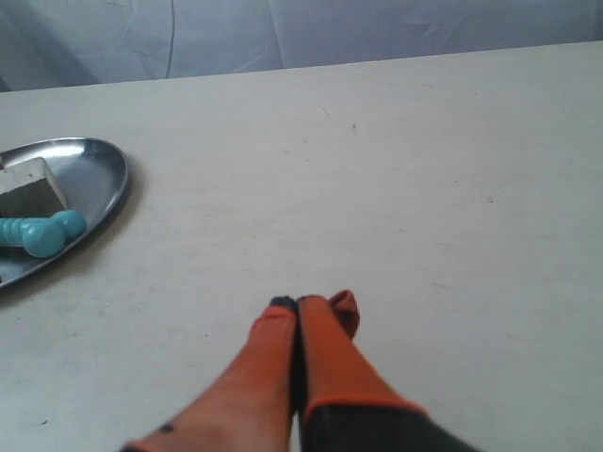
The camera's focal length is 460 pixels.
<question>Locate the plate with one point.</question>
<answer>(95, 169)</answer>
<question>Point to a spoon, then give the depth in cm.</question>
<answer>I don't see a spoon.</answer>
